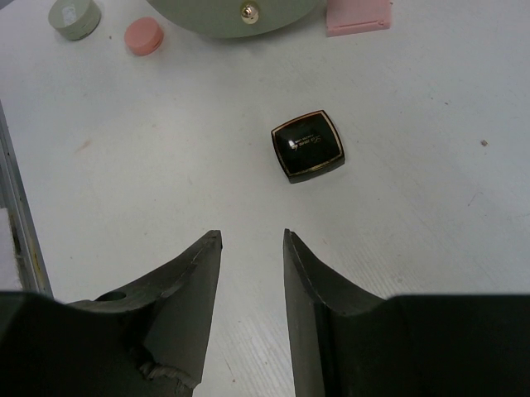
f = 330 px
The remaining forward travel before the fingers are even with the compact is 17.6 cm.
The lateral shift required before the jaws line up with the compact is 5.0 cm to the right.
